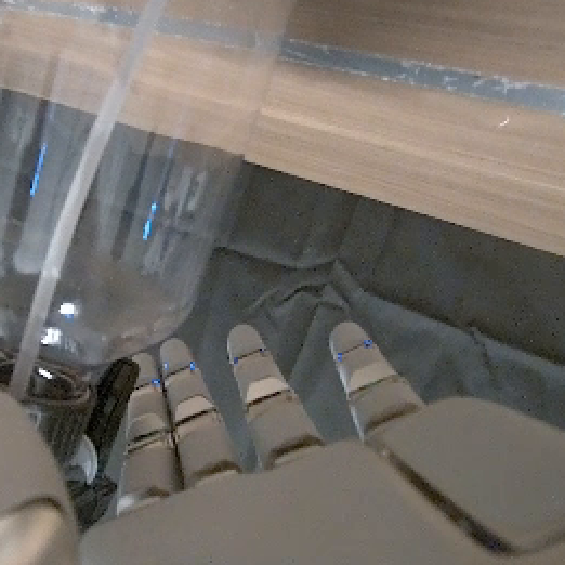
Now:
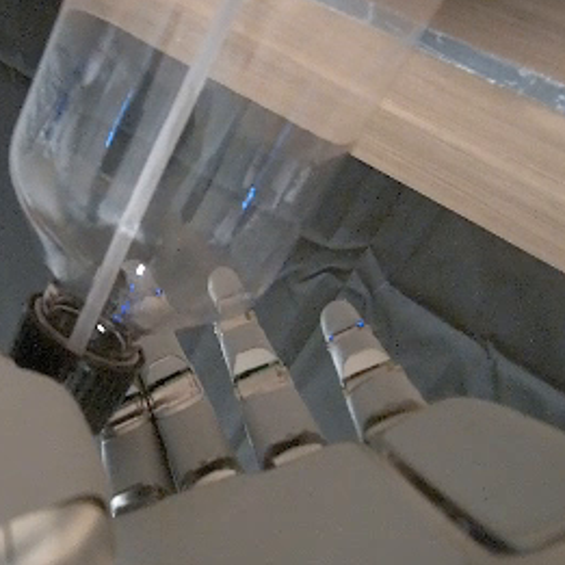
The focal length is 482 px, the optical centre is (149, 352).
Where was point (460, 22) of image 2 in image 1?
[334, 32]
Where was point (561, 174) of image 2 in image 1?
[481, 150]
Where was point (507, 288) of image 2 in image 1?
[478, 272]
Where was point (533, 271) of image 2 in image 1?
[499, 251]
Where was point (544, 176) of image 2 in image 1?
[468, 156]
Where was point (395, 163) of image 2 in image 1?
[341, 176]
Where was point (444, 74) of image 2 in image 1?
[345, 82]
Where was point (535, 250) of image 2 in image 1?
[494, 230]
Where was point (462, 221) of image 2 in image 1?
[420, 218]
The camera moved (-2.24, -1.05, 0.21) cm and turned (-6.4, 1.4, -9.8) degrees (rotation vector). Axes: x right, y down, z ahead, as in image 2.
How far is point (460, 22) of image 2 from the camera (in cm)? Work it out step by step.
Same point in image 1: (334, 32)
Lens distortion: small, but non-square pixels can throw off triangulation
Estimated depth: about 16.3 cm
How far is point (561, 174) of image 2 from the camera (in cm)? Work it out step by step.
Same point in image 1: (481, 150)
Lens distortion: small, but non-square pixels can throw off triangulation
Estimated depth: about 22.2 cm
